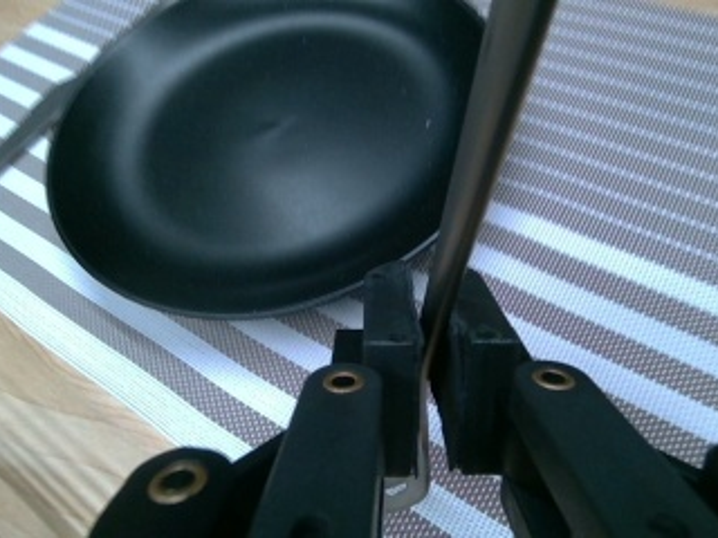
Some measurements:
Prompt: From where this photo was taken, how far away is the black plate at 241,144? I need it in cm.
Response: That's 23.6 cm.

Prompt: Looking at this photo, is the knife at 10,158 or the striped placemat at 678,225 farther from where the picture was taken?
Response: Farther: the knife

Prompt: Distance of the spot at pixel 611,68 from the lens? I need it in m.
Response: Roughly 0.231 m.

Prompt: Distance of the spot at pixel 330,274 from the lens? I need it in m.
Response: The camera is 0.184 m from the spot at pixel 330,274.

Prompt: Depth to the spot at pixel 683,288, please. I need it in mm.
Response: Approximately 178 mm.

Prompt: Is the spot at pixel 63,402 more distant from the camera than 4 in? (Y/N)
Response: Y.

